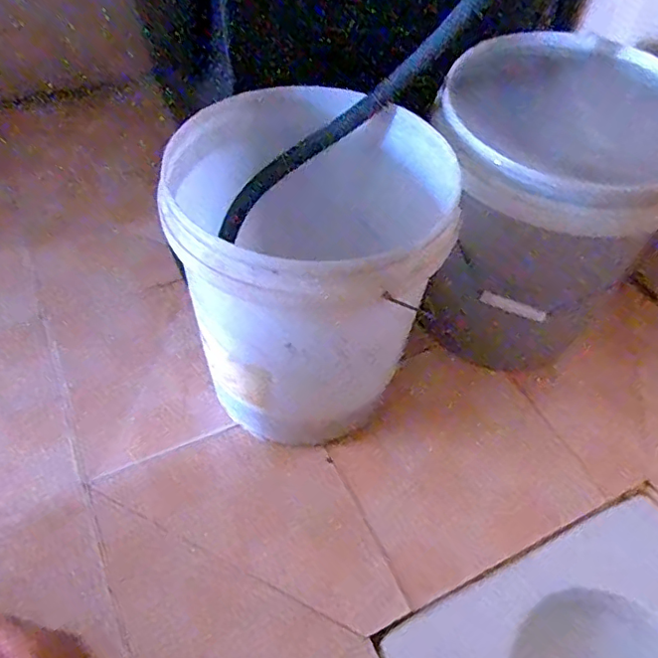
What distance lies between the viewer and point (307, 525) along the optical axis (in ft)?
2.32

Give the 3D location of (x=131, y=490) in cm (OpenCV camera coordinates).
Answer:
(-24.1, 19.7, 68.7)

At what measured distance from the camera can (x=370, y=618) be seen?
2.139 ft

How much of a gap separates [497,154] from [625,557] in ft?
1.68

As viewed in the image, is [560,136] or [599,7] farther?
[599,7]

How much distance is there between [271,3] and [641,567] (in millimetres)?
754

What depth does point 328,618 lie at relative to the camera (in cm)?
65.1

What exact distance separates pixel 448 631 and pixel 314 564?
6.54 inches

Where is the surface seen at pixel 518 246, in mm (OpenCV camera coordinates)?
(218, -97, 661)

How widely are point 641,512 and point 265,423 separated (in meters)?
0.50

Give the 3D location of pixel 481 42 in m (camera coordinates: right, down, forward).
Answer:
(0.181, -0.342, 0.675)

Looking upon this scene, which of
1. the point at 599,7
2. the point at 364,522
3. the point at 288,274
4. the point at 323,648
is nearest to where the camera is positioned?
the point at 288,274

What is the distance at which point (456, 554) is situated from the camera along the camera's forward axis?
0.70 metres

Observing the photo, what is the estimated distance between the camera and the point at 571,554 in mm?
712

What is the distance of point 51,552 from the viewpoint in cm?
62.7

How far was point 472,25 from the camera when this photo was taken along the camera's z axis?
2.136ft

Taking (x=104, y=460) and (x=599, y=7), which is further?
(x=599, y=7)

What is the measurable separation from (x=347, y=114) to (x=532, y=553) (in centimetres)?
57.3

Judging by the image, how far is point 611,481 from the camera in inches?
30.72

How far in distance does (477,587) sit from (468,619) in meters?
0.04

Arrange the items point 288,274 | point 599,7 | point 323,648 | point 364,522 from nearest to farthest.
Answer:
1. point 288,274
2. point 323,648
3. point 364,522
4. point 599,7

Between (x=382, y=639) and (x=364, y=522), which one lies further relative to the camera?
(x=364, y=522)

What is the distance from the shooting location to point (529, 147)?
0.64 meters
